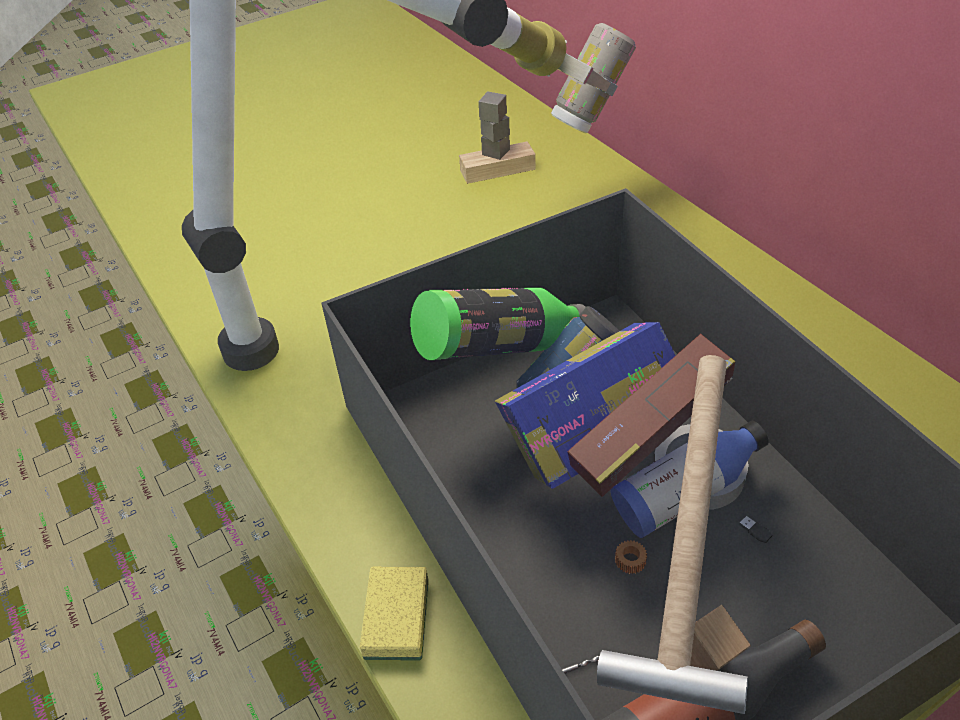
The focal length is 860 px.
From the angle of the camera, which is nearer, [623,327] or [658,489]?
[658,489]

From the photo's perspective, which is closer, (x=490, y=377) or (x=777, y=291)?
(x=490, y=377)

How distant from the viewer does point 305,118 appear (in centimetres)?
155.2

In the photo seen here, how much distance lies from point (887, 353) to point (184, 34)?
11.727 ft

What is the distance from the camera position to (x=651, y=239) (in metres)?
1.04

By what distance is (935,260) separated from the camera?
3.524ft

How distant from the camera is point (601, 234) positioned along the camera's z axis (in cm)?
108.2

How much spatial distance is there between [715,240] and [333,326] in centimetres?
61.0

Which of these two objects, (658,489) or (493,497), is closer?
(658,489)

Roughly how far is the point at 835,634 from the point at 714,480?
0.18 m

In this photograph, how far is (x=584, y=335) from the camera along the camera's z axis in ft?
3.00

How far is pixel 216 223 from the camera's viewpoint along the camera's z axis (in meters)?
0.97

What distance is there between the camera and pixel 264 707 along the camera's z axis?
5.476 ft

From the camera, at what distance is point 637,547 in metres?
0.88

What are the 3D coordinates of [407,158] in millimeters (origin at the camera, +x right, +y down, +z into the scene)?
(-121, -336, 1442)

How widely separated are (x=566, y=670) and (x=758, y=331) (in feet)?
1.32

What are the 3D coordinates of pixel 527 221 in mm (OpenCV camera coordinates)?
(72, -209, 1303)
